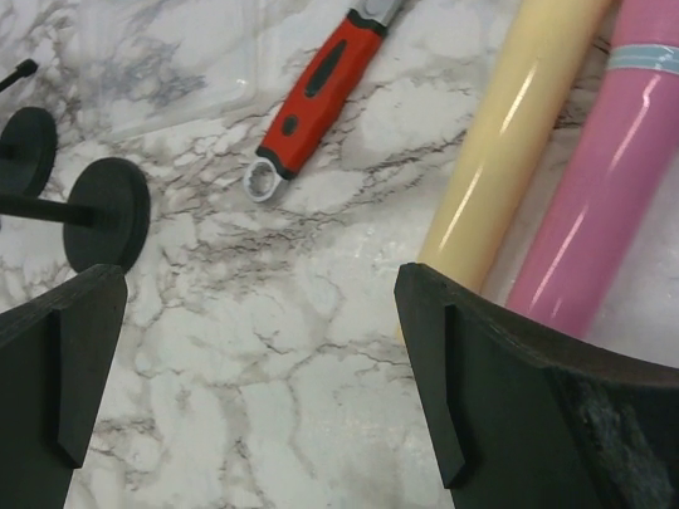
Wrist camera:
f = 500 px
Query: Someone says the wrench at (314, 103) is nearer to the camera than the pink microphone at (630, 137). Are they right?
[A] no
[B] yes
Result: A
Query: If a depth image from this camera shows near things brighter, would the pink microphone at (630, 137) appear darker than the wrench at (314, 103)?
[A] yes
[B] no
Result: B
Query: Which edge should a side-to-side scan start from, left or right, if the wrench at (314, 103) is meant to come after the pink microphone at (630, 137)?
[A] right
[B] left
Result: A
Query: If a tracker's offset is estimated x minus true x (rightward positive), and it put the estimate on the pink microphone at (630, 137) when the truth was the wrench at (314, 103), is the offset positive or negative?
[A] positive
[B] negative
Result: A
